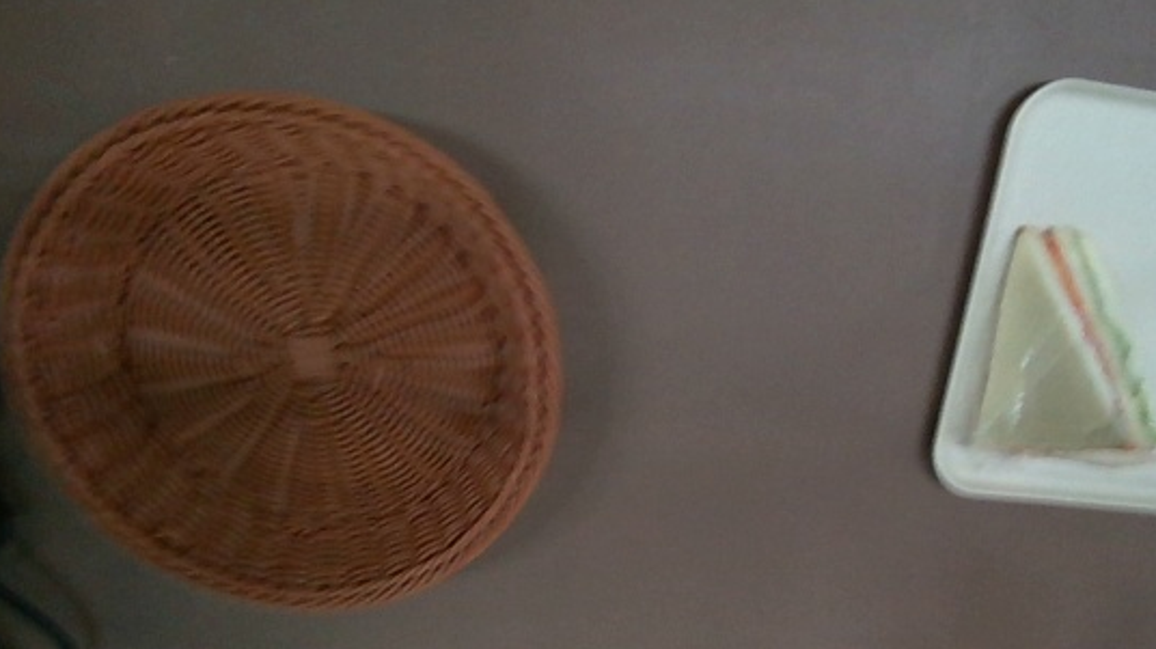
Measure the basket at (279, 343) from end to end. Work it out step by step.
Physical span ≈ 29.0 cm
Endpoints: (3, 352), (557, 352)
Span in the image = 557 - 3 = 554 px
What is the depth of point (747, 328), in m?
0.519
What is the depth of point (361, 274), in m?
0.484
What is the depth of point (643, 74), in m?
0.473
